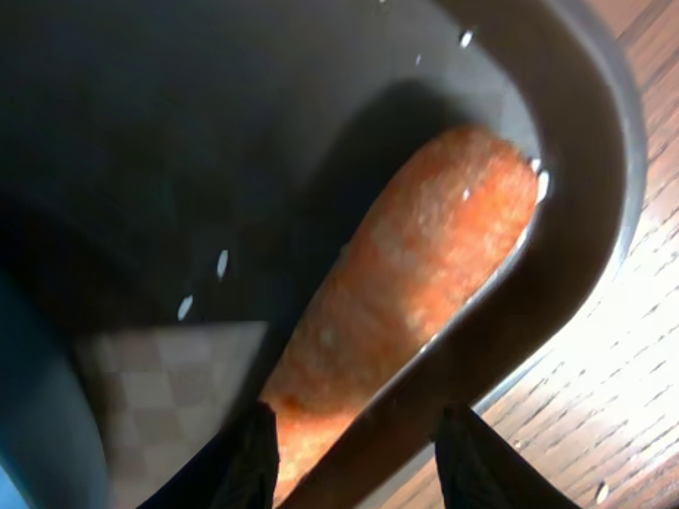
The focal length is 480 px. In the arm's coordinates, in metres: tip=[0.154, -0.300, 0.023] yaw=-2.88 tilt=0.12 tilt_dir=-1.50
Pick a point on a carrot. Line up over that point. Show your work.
Carrot: at (393, 300)
Where the gripper would land: (346, 404)
Gap right in the picture ≈ 0.009 m
Gap up in the picture ≈ 0.026 m
Picture right, in the arm's axes = (cos(yaw), sin(yaw)) = (cos(-2.88), sin(-2.88)) = (-0.966, -0.259)
Picture up, in the arm's axes = (-sin(yaw), cos(yaw)) = (0.259, -0.966)
Move = gap right · picture right + gap up · picture up = 0.009 · (-0.966, -0.259) + 0.026 · (0.259, -0.966) = (-0.002, -0.027) m
Goal = tip + move = (0.154, -0.300) + (-0.002, -0.027) = (0.152, -0.327) m
Distance to move = √((-0.002)² + (-0.027)²) = 0.027 m
Lined up already (within 0.02 m)? 0.027 ≥ 0.02, so no
